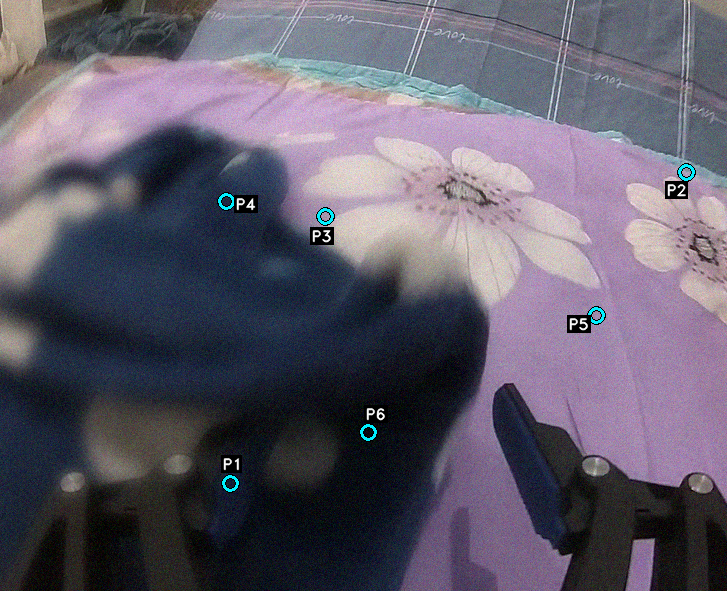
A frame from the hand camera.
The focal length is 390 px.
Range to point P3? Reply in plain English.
231 millimetres, roughly.
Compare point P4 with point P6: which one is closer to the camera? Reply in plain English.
Should be point P6.
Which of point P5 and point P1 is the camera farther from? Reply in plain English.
It would be point P5.
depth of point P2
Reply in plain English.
Close to 405 millimetres.
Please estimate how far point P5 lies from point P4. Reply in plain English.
That's roughly 219 millimetres.
